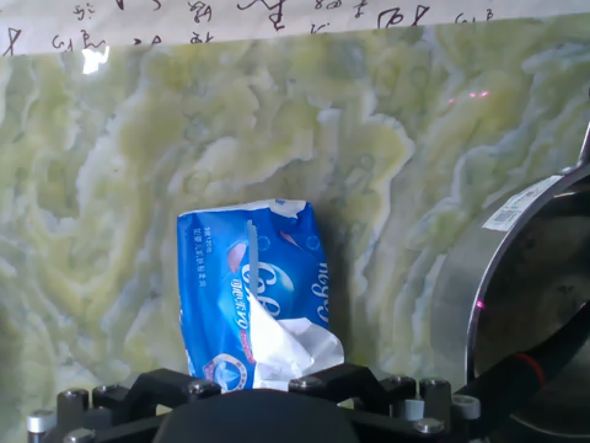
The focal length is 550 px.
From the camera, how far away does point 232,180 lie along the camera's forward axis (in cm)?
42.1

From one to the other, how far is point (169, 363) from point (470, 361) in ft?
0.729

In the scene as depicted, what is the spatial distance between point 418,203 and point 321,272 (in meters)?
0.096

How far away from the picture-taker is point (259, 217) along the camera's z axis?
37.9 centimetres

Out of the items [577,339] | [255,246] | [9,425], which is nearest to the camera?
[577,339]

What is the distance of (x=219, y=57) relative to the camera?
41.9 cm

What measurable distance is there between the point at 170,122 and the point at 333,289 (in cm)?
17.8

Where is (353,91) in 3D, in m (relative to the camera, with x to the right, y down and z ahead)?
(0.044, -0.099, 0.427)

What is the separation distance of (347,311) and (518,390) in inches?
6.22

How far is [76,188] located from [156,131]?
0.074m

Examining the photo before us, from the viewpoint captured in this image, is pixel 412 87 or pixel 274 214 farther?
pixel 412 87

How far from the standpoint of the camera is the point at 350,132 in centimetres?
42.8

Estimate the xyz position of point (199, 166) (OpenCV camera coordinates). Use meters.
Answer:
(-0.072, -0.042, 0.418)

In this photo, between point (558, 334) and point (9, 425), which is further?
point (9, 425)

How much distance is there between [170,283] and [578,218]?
30.8 centimetres

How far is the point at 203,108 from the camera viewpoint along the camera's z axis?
1.372 feet

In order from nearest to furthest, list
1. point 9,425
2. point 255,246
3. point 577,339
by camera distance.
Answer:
point 577,339 < point 255,246 < point 9,425

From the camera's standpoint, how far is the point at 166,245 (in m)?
0.416

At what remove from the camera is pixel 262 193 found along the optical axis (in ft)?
1.386

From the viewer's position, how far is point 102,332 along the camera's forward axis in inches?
16.28

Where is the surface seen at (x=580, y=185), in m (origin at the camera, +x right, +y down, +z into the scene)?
(0.200, -0.026, 0.404)

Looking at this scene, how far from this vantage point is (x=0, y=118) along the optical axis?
0.407 metres

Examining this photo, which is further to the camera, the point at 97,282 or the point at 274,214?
the point at 97,282
